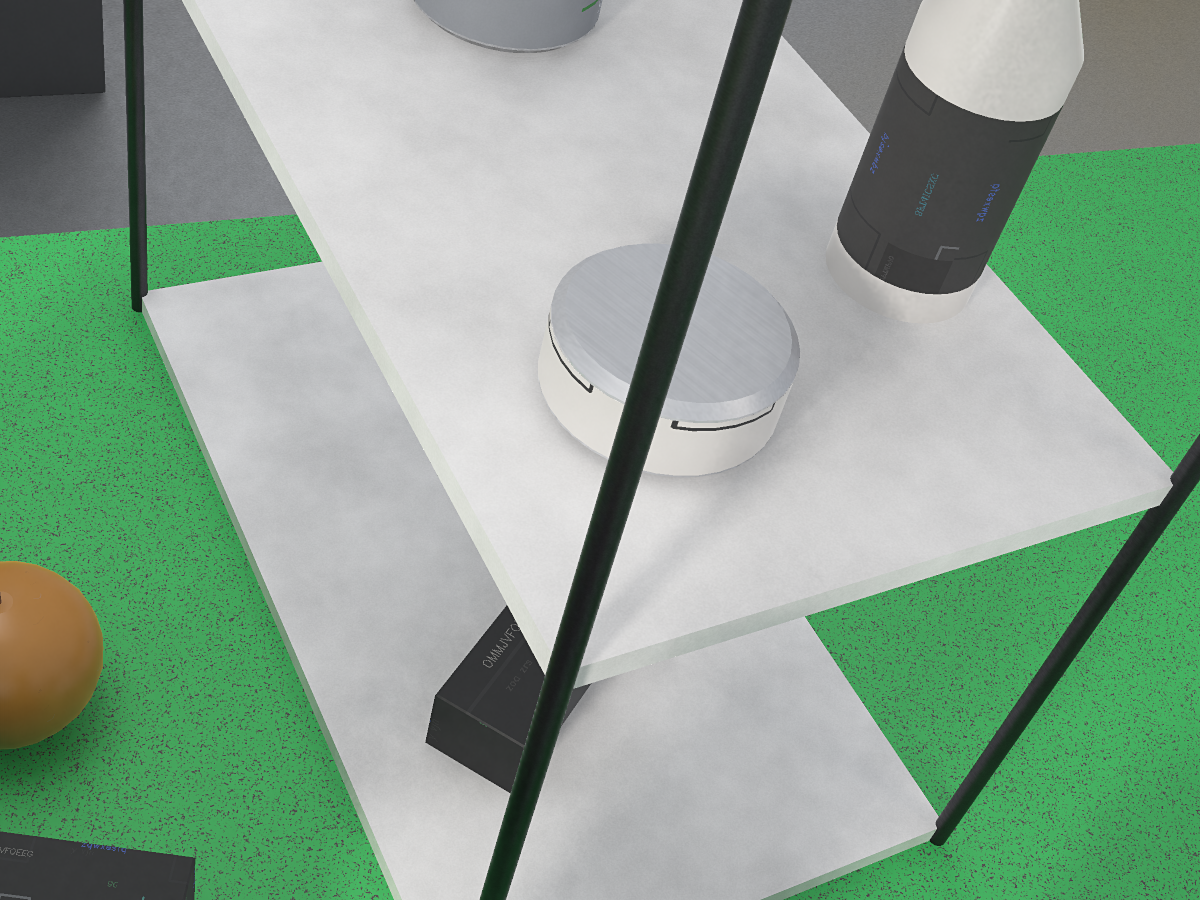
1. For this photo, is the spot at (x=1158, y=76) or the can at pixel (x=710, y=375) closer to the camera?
the can at pixel (x=710, y=375)
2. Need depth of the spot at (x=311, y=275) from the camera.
91.9 cm
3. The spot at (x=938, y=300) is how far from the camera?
59.4 cm
